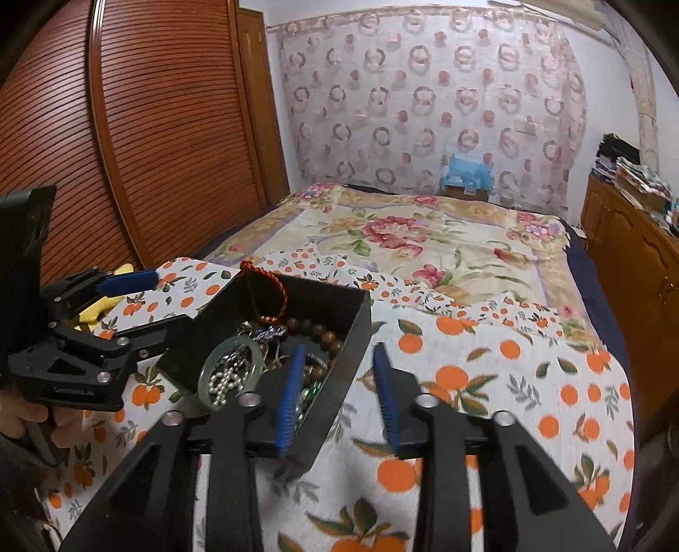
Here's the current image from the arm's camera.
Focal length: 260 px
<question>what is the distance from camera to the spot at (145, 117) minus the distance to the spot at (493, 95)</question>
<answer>about -0.59 m</answer>
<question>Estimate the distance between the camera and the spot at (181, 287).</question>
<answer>about 0.33 m</answer>
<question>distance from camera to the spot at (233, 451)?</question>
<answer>about 0.06 m</answer>
